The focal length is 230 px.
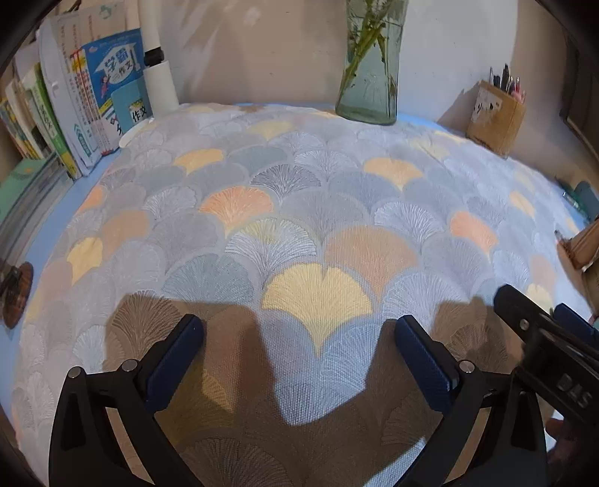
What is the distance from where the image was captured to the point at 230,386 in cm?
9.2

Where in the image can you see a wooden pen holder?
[496,116]

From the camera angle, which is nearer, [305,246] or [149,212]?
[305,246]

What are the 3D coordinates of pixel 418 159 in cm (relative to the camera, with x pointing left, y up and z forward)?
(-13.2, 9.8, 21.0)

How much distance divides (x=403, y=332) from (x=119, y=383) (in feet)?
0.39

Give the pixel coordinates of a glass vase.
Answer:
(369, 86)

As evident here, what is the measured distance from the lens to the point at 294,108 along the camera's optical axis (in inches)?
12.01

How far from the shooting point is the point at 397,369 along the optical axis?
3.77 inches

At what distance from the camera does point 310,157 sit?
0.666ft

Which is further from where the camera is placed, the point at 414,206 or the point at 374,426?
the point at 414,206

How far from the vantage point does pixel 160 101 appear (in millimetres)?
272

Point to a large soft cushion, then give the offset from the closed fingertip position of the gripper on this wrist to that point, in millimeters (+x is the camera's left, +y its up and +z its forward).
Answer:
(300, 225), offset (-2, 51, 21)

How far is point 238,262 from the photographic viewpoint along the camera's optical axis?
13.3 centimetres

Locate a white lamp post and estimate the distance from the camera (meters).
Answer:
[159,75], 0.236 meters

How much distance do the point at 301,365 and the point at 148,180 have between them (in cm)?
21.4

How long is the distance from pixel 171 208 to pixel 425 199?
0.21m

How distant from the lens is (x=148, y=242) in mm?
143

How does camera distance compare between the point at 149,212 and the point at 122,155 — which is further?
the point at 122,155

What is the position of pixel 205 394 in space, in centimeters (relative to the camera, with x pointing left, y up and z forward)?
(4.3, -6.9, 8.8)

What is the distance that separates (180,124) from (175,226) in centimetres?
18.5

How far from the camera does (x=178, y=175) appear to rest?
0.627ft
